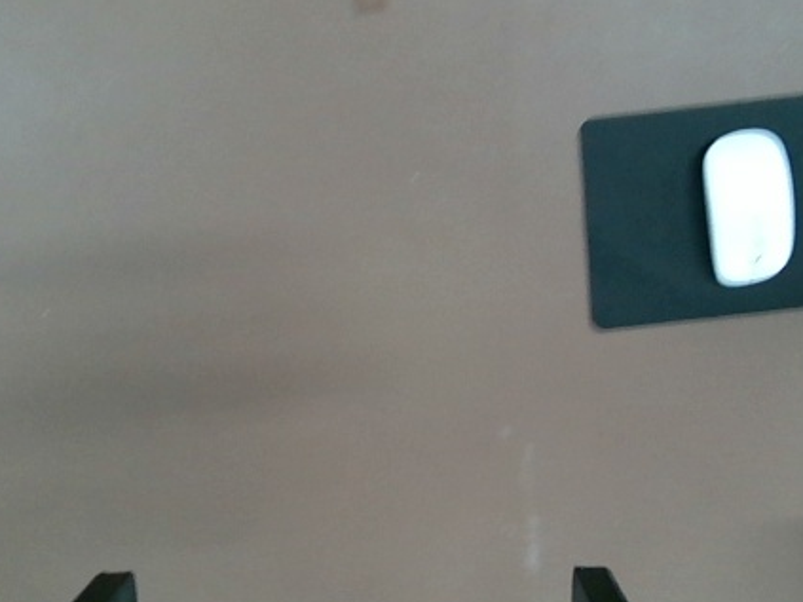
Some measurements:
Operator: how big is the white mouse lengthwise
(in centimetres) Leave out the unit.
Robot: 11
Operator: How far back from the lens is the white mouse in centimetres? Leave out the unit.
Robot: 53
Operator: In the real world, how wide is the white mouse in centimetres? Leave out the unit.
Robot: 6
